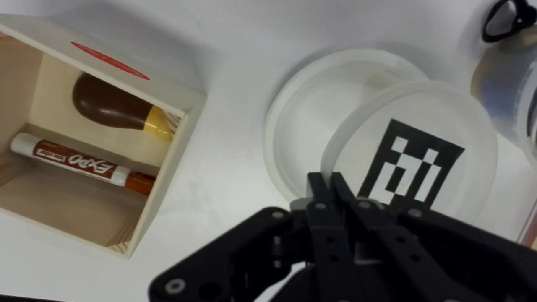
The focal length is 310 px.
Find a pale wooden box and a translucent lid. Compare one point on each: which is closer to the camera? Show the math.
Pale wooden box: pixel (79, 206), depth ≈ 25.3 cm
Translucent lid: pixel (411, 150), depth ≈ 18.2 cm
Compare the depths: 18.2 < 25.3
Answer: translucent lid
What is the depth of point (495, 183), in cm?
28.5
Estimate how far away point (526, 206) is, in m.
0.296
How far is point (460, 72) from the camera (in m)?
0.246
